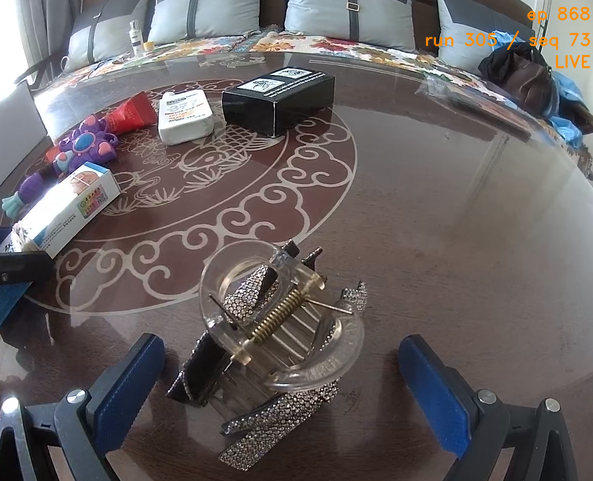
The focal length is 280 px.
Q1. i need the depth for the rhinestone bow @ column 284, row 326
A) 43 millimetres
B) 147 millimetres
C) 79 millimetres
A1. C

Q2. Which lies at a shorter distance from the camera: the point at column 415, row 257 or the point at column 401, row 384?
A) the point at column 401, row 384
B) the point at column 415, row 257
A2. A

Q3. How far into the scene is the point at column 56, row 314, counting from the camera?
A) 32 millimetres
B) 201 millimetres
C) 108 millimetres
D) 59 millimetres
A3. C

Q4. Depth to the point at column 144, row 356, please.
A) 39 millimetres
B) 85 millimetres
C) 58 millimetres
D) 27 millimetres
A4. B

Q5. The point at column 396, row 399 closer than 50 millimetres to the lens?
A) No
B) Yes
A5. A

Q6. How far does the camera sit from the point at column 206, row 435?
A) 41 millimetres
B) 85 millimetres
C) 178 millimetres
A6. B

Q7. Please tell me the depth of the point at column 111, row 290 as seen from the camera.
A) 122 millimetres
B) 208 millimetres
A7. A

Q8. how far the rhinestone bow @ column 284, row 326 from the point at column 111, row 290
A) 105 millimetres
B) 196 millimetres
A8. A

